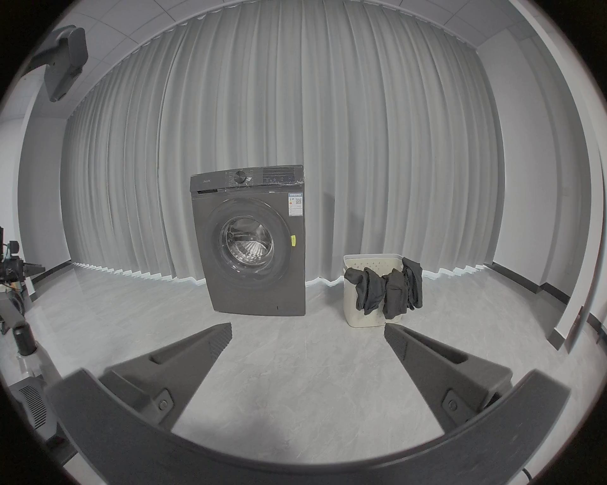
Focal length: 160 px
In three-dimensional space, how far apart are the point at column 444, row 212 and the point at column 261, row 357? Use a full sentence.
The actual distance between the point at column 444, row 212 and the point at column 261, row 357 is close to 1715 mm.
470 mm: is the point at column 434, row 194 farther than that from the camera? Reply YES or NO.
YES.
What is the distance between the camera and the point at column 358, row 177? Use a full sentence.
In this image, the depth of the point at column 358, row 177 is roughly 1124 mm.
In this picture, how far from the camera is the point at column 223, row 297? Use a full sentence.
The camera's distance to the point at column 223, row 297 comes out to 909 mm.
